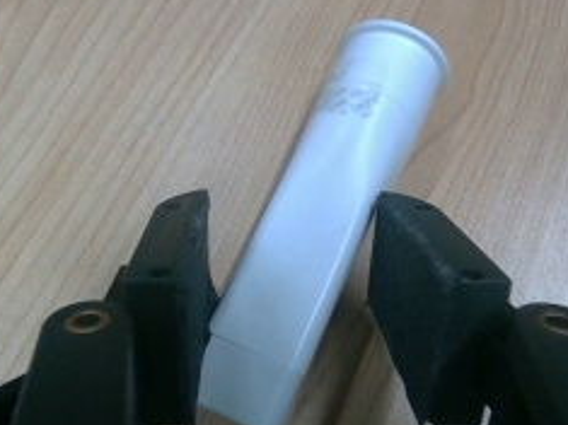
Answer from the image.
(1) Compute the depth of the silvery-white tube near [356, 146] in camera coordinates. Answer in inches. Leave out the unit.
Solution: 4.5
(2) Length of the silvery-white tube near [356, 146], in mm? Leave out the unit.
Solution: 95
